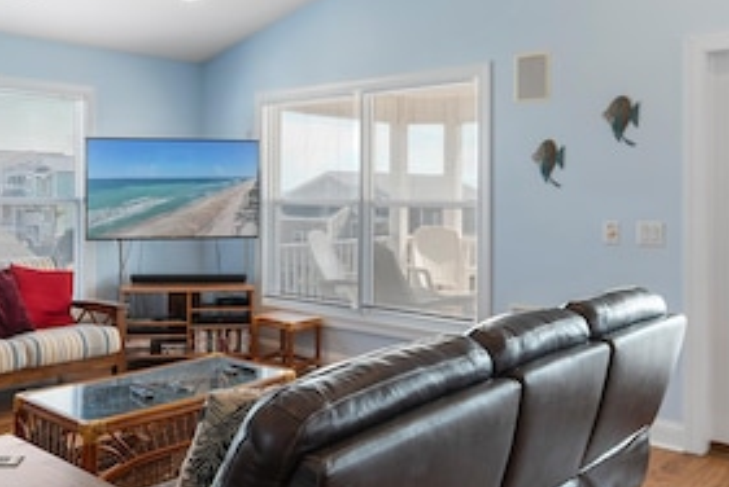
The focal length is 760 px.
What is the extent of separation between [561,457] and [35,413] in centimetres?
205

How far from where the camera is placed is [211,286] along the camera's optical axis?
5249 mm

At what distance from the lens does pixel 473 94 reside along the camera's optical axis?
4802mm

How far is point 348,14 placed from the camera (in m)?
5.25

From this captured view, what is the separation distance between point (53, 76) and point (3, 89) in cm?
40

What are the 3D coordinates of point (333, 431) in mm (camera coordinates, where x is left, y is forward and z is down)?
(68, 1467, 357)

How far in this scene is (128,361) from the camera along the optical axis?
5029 millimetres

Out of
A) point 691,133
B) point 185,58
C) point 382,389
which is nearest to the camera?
point 382,389

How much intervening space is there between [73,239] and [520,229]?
3193mm

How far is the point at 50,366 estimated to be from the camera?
14.0ft

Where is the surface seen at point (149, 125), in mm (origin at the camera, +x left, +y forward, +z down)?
(1767, 5943, -962)

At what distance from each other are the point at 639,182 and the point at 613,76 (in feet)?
1.90

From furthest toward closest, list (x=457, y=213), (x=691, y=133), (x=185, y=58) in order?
(x=185, y=58) → (x=457, y=213) → (x=691, y=133)

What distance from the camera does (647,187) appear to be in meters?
4.11

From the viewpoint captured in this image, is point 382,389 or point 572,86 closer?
point 382,389

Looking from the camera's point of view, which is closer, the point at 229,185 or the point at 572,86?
the point at 572,86

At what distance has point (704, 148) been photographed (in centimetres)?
397

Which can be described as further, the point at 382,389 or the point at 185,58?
the point at 185,58

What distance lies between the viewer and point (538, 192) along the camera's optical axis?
4.49 m

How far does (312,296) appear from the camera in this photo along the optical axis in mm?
5739

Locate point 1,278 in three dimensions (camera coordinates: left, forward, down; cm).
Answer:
(227, 446, 22)

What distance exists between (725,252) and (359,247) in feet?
7.45

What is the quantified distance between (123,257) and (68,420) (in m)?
2.92
